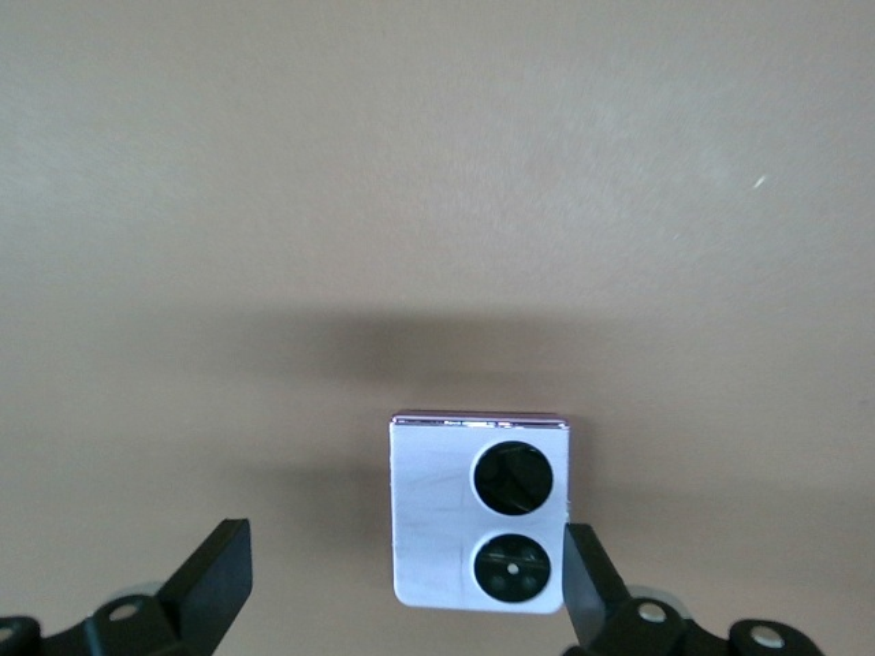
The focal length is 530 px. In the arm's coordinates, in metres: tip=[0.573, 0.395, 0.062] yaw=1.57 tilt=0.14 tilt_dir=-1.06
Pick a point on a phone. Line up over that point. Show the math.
Phone: at (477, 513)
Spot straight below the gripper: (432, 466)
Error right in the picture ≈ 0.019 m
Error up in the picture ≈ -0.020 m
Picture right, in the arm's axes = (cos(yaw), sin(yaw)) = (cos(1.57), sin(1.57)) = (0.001, 1.000)
Picture up, in the arm's axes = (-sin(yaw), cos(yaw)) = (-1.000, 0.001)
Move = error right × picture right + error up × picture up = 0.019 × (0.001, 1.000) + (-0.020) × (-1.000, 0.001) = (0.020, 0.019) m
Goal = tip + move = (0.573, 0.395) + (0.020, 0.019) = (0.593, 0.414) m
Distance to move = √(0.020² + 0.019²) = 0.028 m
Lined up before moving (within 0.02 m)? 0.028 ≥ 0.02, so no
